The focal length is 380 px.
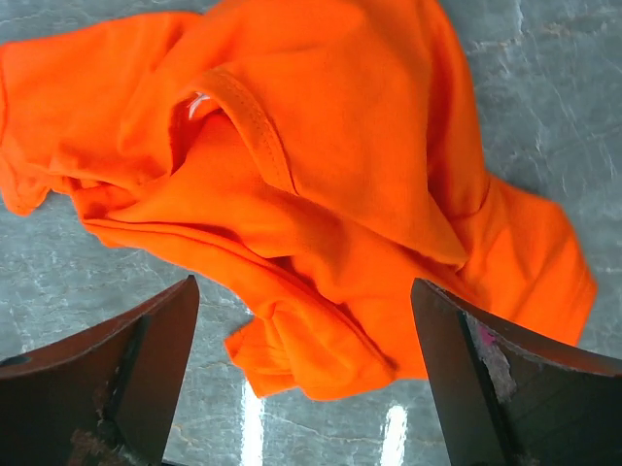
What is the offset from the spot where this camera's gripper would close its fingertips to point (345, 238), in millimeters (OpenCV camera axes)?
(20, -19, 36)

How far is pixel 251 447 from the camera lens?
310mm

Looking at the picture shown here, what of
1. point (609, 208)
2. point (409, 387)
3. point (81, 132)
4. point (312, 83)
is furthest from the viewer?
point (409, 387)

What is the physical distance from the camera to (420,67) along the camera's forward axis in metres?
0.17

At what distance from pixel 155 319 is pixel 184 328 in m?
0.03

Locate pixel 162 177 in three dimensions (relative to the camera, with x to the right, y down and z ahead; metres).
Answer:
(-0.082, -0.032, 0.213)

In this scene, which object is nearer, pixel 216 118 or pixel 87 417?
pixel 87 417

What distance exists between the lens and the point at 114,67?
23.3 cm

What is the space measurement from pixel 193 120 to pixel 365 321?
0.14m

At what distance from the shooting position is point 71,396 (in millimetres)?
69

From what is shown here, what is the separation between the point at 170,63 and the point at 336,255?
0.452ft

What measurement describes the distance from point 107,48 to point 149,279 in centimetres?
15.9

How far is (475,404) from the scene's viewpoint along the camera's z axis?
0.306 feet

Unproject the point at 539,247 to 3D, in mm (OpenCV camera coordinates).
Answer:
(126, 7, 206)

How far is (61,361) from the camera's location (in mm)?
72

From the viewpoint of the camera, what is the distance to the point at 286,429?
0.978ft

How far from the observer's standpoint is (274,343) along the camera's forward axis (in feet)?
0.84

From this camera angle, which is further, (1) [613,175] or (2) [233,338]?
(2) [233,338]

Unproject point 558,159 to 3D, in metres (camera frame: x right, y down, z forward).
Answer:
(0.139, -0.041, 0.210)

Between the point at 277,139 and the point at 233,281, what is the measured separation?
0.09 meters

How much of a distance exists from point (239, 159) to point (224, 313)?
137 millimetres

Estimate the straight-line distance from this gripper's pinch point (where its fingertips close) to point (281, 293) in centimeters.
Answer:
5.6

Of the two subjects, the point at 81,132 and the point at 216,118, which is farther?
the point at 81,132

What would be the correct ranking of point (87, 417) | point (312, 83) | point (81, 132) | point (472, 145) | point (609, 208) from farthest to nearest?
point (81, 132) > point (609, 208) > point (472, 145) > point (312, 83) > point (87, 417)

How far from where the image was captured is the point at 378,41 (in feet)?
0.52

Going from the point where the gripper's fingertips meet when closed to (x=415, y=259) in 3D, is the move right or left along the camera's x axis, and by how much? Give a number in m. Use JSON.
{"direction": "right", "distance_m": 0.055}

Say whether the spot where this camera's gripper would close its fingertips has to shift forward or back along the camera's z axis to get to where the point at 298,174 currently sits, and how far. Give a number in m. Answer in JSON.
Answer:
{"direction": "forward", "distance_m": 0.025}
